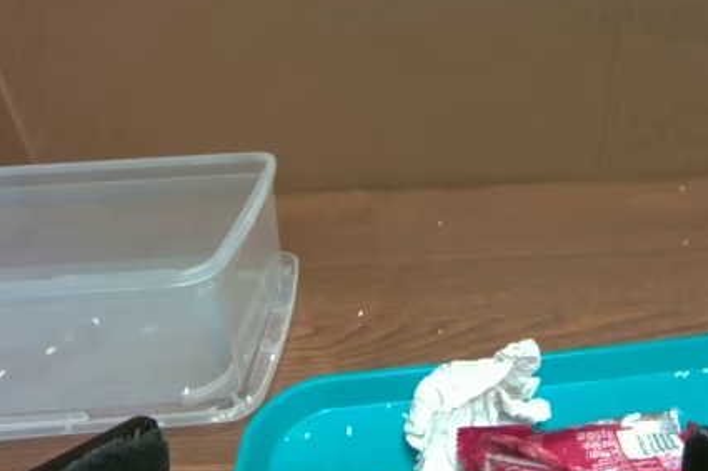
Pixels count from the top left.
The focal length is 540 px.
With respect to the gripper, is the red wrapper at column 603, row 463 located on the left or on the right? The red wrapper at column 603, row 463? right.
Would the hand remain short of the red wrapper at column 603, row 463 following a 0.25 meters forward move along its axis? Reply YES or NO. NO
